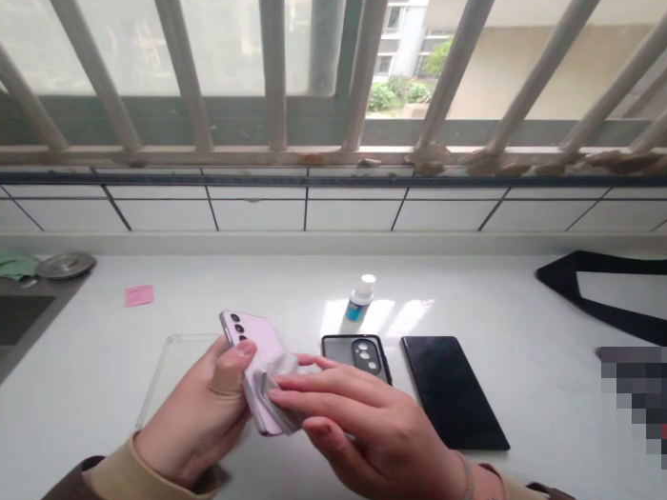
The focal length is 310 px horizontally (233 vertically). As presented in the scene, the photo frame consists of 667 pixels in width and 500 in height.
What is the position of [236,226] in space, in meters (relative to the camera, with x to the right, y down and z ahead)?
(-0.165, -0.052, 0.507)

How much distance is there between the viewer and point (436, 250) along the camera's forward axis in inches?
21.85

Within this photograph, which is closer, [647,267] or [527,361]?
[527,361]

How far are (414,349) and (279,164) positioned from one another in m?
0.375

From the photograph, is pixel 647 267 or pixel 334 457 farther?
pixel 647 267

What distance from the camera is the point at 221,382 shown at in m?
0.213

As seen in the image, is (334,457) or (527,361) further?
(527,361)

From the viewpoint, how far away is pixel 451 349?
397 mm

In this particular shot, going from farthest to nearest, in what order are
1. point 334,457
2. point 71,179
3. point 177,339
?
point 71,179, point 177,339, point 334,457

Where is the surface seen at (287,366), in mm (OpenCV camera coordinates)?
(-42, 143, 263)

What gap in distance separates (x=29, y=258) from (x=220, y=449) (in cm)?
52.6

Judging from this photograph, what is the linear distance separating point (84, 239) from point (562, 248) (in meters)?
0.823

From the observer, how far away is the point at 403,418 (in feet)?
0.650

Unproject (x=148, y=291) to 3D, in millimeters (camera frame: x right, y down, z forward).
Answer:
(-288, 85, 435)

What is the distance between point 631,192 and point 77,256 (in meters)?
0.892

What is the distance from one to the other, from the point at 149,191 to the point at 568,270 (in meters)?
0.694

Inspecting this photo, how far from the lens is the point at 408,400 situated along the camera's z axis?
220mm

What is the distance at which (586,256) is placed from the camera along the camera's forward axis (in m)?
0.594

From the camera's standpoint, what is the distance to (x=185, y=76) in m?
0.361

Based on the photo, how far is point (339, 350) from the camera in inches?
14.91

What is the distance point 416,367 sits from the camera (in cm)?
36.7

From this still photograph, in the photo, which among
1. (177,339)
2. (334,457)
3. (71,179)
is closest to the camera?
(334,457)

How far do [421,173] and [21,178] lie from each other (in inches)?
22.49
